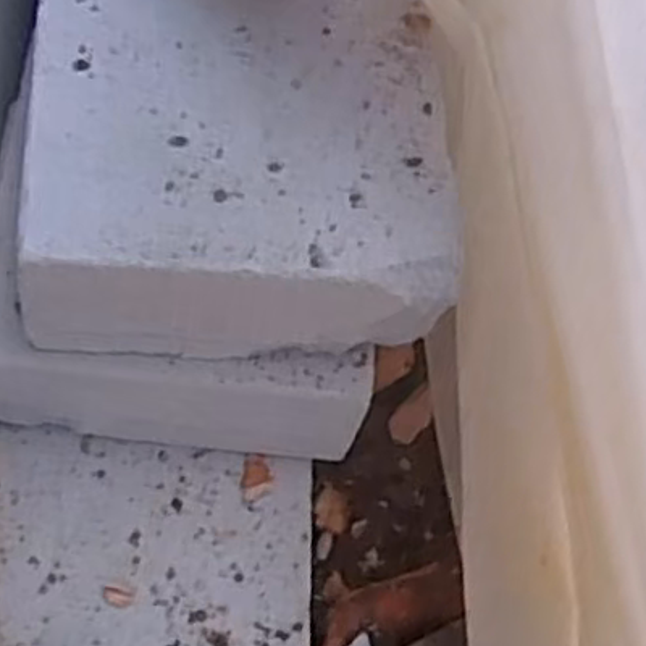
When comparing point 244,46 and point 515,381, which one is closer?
point 515,381

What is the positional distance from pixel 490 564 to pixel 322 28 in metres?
0.276

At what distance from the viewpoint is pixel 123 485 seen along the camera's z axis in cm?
52.8

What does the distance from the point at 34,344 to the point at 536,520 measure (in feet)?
0.806

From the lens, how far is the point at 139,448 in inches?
21.18

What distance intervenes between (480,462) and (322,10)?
0.245 m

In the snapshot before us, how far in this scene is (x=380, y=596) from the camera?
0.538 m

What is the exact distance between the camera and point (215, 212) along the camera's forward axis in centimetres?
44.9

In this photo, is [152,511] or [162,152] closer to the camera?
[162,152]

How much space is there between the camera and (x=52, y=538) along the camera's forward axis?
1.659 feet

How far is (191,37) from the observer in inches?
19.63

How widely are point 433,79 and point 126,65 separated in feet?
0.492

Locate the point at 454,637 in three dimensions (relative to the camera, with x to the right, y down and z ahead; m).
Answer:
(0.070, 0.167, 0.526)

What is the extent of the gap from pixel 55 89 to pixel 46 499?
0.672 ft

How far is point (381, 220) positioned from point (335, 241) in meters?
0.026

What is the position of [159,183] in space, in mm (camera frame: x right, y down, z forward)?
(-73, -61, 451)

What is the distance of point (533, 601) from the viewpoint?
16.98 inches

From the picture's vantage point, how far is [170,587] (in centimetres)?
50.6

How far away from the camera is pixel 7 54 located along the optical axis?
0.663 m

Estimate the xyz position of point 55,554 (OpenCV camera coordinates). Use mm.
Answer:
(-136, 118, 502)
